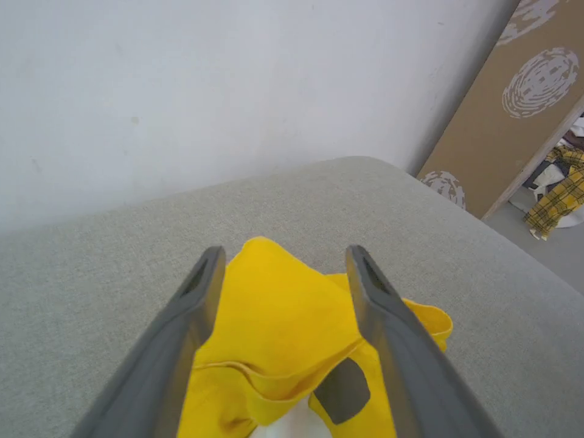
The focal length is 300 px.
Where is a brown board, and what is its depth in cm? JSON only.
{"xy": [535, 98], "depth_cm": 71.3}
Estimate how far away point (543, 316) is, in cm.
35.6
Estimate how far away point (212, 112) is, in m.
0.44
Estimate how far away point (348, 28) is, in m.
0.47
